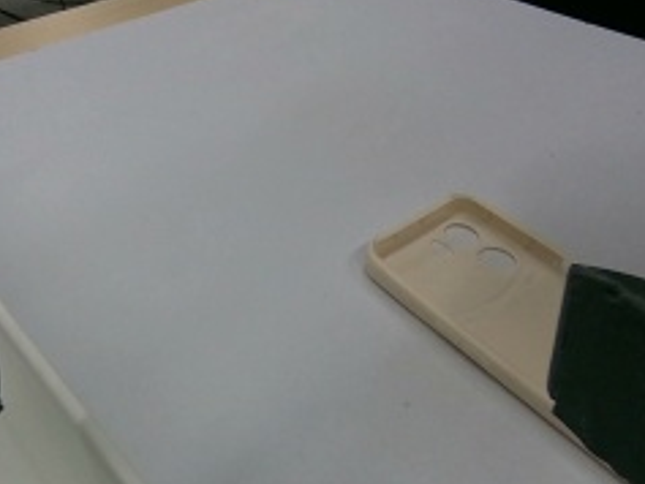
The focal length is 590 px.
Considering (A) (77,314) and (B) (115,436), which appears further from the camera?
(A) (77,314)

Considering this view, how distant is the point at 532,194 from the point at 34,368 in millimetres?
308

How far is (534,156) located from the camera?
393 mm

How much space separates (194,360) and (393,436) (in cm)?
8.2

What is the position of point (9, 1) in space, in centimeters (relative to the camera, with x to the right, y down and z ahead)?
(-105.4, -82.0, 184.2)

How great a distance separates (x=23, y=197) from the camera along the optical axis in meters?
0.29

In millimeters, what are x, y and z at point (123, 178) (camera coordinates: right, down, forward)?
(-111, -36, 318)

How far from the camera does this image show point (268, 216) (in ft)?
1.03

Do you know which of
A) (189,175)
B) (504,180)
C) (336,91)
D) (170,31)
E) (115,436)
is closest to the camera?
(115,436)

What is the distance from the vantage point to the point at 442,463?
224mm

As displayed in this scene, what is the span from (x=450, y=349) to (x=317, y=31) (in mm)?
317

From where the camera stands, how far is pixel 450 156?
382 mm

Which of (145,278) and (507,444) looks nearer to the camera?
(507,444)

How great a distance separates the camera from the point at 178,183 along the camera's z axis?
1.054 feet

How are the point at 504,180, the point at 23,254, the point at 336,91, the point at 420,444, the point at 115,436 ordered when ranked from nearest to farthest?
the point at 115,436 < the point at 420,444 < the point at 23,254 < the point at 504,180 < the point at 336,91

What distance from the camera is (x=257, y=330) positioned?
25.5cm

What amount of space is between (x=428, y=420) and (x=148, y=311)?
0.12 metres

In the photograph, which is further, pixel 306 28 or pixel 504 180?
pixel 306 28

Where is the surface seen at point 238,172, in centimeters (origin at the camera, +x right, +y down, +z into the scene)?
(-5.0, -4.0, 33.8)

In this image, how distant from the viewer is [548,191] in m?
0.37

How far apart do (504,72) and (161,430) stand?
0.38 m

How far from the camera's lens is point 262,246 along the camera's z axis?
295 mm

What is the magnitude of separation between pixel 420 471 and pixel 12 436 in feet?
0.48
